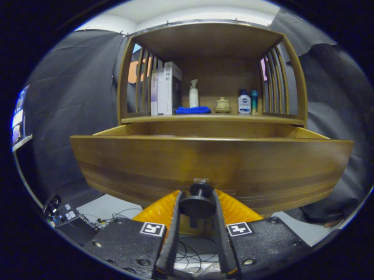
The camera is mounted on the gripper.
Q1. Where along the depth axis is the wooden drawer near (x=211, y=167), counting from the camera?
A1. From the viewpoint of this photo, the wooden drawer near (x=211, y=167) is 0.126 meters away.

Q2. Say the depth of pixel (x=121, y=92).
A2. The distance from the camera to pixel (x=121, y=92) is 0.332 meters.

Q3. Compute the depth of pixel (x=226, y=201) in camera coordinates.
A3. From where the picture was taken, pixel (x=226, y=201) is about 0.104 meters away.

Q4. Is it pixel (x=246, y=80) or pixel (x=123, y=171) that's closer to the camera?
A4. Pixel (x=246, y=80) and pixel (x=123, y=171) differ in depth, and the closer of them is pixel (x=123, y=171).

